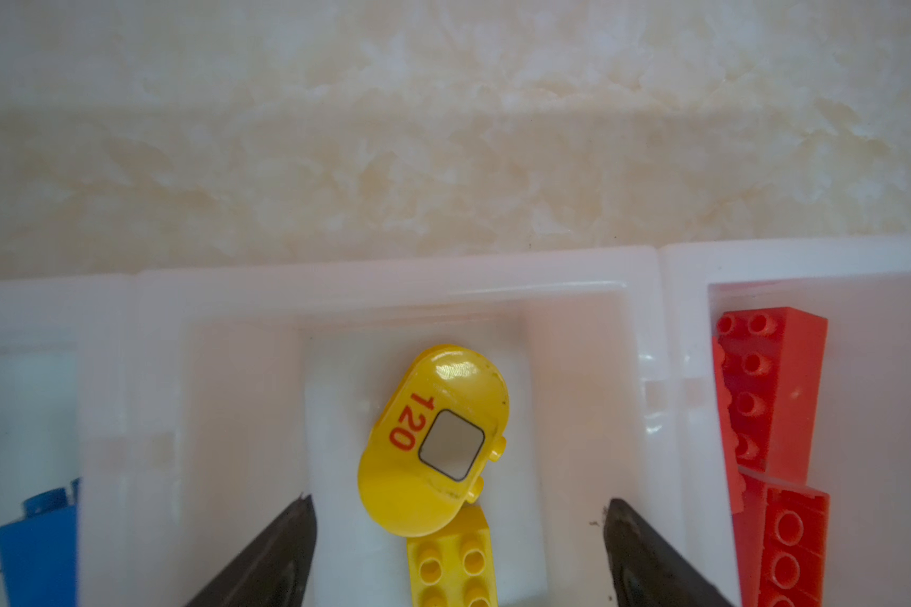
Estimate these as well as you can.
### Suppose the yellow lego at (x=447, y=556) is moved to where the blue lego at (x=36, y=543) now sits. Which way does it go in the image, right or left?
left

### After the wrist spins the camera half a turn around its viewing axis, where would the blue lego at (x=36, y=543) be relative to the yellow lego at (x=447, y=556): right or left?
right

